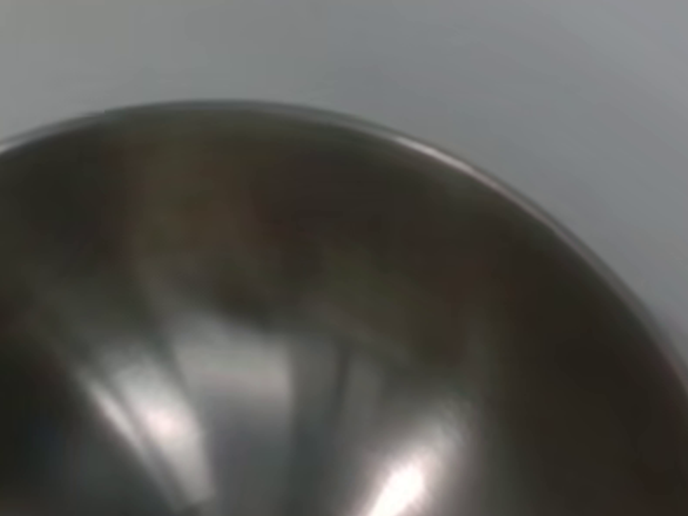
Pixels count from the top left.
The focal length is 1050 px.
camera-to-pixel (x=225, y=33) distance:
15.1 in
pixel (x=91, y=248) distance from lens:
12.7 in
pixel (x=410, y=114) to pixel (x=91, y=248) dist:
4.6 in
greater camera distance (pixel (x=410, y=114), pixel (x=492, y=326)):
pixel (x=410, y=114)
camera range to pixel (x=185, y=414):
12.7 in
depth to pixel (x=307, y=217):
12.5 in
